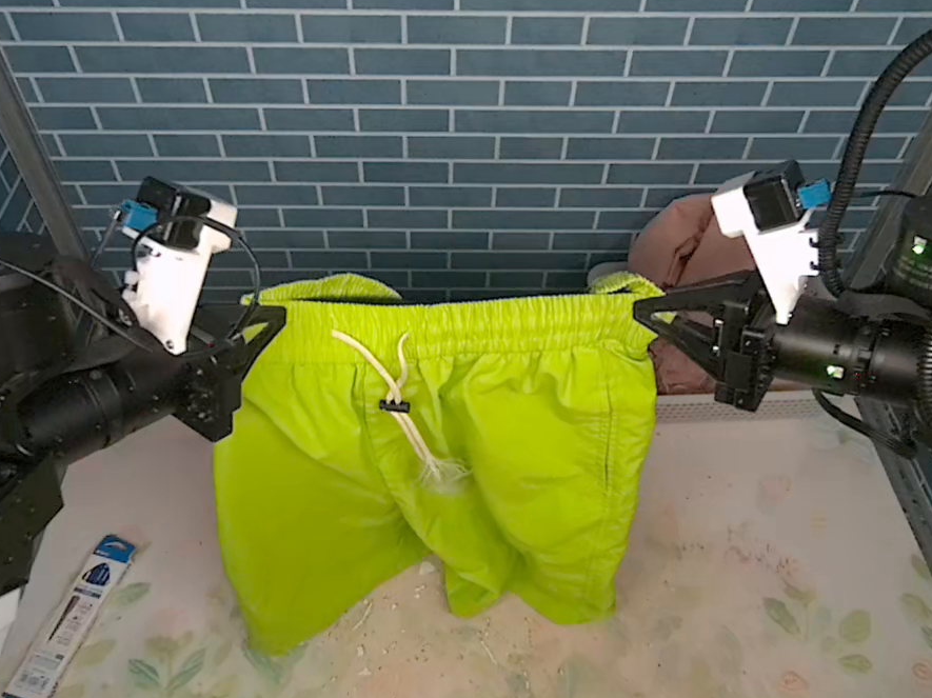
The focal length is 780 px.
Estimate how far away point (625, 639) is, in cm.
89.5
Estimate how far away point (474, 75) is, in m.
0.976
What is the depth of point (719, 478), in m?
1.038
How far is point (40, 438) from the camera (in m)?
0.394
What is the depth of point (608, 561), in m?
0.768
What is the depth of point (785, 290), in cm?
49.1
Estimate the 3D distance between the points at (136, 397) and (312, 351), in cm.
14.8
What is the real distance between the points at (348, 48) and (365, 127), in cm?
11.3
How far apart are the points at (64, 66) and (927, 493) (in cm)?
128.0
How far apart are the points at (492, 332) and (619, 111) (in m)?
0.587
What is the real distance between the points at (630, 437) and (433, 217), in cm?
60.5
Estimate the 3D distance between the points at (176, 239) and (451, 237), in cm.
79.5
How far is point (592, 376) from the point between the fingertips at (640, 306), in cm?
6.8
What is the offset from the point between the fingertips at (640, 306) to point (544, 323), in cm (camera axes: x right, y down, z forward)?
-7.0, 1.2, 0.0
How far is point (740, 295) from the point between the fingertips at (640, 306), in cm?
8.2
